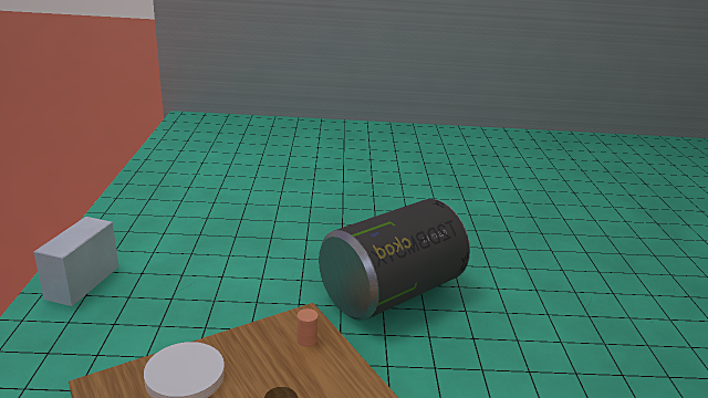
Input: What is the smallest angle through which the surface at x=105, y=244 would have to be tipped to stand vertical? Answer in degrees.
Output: 0°
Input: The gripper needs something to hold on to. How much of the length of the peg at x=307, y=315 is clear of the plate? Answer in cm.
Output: 2cm
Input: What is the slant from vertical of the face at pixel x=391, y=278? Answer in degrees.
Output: 19°
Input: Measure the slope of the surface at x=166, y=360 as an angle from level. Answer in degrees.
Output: 0°
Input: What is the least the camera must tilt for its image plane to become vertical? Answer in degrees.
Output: 27°
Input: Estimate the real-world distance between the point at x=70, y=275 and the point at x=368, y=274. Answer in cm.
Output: 23cm
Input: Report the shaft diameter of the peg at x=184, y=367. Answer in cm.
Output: 5cm
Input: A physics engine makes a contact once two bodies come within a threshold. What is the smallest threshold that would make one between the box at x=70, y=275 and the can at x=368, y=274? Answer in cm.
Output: 18cm
